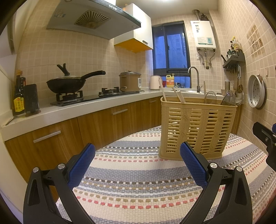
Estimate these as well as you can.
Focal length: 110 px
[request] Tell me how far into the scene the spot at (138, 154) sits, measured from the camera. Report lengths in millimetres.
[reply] 273 millimetres.
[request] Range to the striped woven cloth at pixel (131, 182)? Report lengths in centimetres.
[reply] 18.1 centimetres.
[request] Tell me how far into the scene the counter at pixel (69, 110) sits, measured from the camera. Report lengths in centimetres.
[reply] 39.2 centimetres.
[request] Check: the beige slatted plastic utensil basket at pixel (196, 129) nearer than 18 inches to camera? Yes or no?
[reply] Yes.
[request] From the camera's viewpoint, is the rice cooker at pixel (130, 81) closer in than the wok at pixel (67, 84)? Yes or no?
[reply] No.
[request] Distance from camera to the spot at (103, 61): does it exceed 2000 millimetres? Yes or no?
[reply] No.
